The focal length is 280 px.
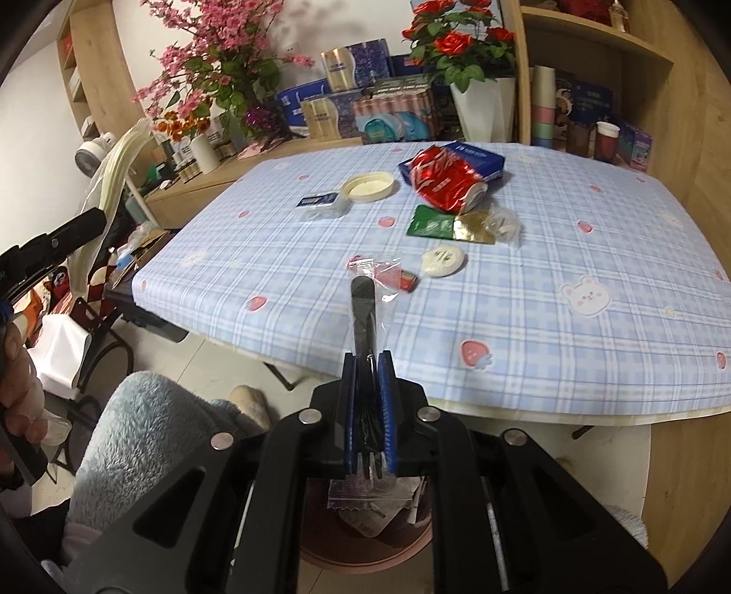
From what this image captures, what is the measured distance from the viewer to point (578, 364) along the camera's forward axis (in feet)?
0.635

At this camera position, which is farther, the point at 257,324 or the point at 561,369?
the point at 257,324

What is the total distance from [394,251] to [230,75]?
3.415ft

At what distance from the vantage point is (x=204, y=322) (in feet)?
1.159

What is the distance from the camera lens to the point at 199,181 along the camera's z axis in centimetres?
108.1

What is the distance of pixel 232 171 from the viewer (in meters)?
0.977

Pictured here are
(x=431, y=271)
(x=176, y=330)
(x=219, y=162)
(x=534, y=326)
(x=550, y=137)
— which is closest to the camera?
(x=534, y=326)

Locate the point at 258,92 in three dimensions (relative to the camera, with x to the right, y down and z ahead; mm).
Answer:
(-477, -885, 949)

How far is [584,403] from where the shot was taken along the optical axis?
0.175 meters

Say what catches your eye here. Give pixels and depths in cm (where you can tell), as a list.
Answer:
- small floss box [320,204]: 42.1 cm
- green sachet [432,224]: 34.2 cm
- red stick wrapper [402,278]
- clear sleeve [366,306]
- crushed red can [446,181]: 35.7 cm
- cream lid [369,185]

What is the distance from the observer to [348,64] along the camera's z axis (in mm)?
673

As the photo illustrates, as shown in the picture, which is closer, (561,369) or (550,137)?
(561,369)

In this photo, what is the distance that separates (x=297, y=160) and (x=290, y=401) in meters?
0.693

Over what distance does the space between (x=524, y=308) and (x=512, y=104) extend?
576mm

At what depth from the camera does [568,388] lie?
187 millimetres

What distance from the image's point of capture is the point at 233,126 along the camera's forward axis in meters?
1.072

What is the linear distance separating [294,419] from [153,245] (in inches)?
47.29

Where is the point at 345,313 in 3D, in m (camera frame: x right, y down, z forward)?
(-0.021, 0.022, 0.293)
